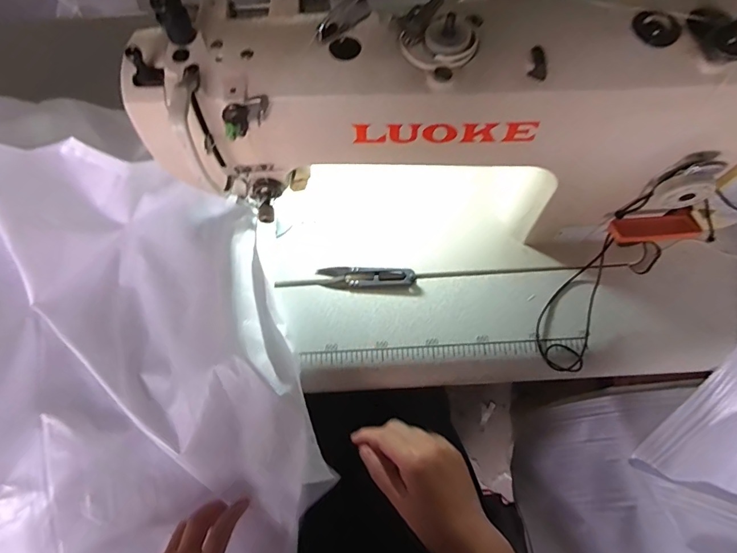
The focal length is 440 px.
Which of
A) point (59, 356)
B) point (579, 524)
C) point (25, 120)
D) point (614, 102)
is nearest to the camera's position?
point (614, 102)

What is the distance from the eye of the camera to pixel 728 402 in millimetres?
448

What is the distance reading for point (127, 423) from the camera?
0.445 metres

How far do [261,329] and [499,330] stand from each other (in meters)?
0.240

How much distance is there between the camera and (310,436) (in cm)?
41.7

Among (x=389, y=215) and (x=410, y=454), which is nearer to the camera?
(x=410, y=454)

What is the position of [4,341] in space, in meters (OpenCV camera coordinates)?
(-0.336, 0.060, 0.402)

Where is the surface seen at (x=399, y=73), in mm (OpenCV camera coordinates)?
(20, -132, 284)

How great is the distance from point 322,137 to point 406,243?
210 millimetres

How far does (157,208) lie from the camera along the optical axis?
48.7 centimetres

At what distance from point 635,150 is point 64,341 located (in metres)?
0.533

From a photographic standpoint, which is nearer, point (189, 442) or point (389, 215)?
point (189, 442)

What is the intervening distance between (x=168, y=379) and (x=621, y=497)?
59.6 centimetres

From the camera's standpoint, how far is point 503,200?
48.3 cm

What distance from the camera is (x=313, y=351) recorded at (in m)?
0.440

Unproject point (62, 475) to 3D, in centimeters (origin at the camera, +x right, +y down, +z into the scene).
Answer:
(-29.2, 19.0, 41.7)

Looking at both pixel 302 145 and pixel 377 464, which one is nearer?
pixel 302 145

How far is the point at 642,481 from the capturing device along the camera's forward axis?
56.3 cm

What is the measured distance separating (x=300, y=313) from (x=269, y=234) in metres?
0.098

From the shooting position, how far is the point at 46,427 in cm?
40.3

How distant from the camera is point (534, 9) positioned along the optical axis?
0.300 m

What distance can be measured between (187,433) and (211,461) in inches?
1.50

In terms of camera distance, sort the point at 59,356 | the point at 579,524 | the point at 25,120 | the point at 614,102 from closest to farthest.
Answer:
the point at 614,102 < the point at 25,120 < the point at 59,356 < the point at 579,524
